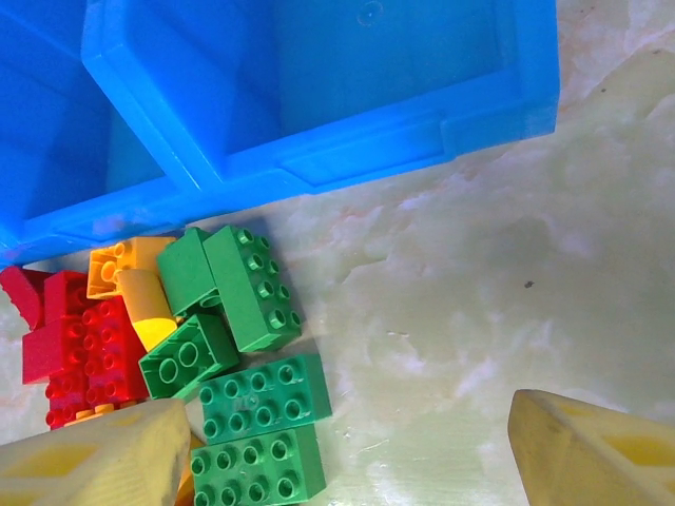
Check whether the distance from the camera to the surface at <564, 283> is below 300 millimeters.
=> Yes
Check whether the distance from the camera to the surface at <47, 82> is below 500 millimeters.
=> Yes
Check whether the distance from the camera to the surface at <551, 163> is below 100 millimeters.
=> No
